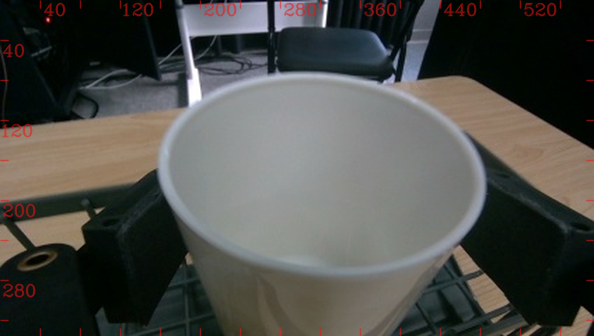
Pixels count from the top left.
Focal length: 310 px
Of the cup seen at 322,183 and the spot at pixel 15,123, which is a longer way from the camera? Ranking the cup seen at 322,183 and the spot at pixel 15,123 by depth, the farther comes out as the spot at pixel 15,123.
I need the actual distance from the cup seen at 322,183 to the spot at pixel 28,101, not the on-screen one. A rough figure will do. The cup seen at 322,183 and the spot at pixel 28,101 sit about 1491 mm from each other.
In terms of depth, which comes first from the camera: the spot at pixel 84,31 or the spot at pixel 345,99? Checking the spot at pixel 84,31 against the spot at pixel 345,99, the one with less depth is the spot at pixel 345,99.
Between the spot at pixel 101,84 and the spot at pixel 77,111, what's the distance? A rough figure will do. The vector from the spot at pixel 101,84 to the spot at pixel 77,111 has a length of 270 mm.
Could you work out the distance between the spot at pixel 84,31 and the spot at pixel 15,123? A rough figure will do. Going straight from the spot at pixel 84,31 to the spot at pixel 15,123 covers 676 mm.
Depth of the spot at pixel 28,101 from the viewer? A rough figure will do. In this image, the depth of the spot at pixel 28,101 is roughly 1154 mm.
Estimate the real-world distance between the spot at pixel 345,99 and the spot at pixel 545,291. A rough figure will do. The spot at pixel 345,99 and the spot at pixel 545,291 sit about 70 mm from each other.
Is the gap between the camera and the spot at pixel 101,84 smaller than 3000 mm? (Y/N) Y
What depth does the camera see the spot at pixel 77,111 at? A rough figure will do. The distance from the camera to the spot at pixel 77,111 comes out to 1450 mm.
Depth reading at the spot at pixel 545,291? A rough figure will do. From where the picture was taken, the spot at pixel 545,291 is about 64 mm away.
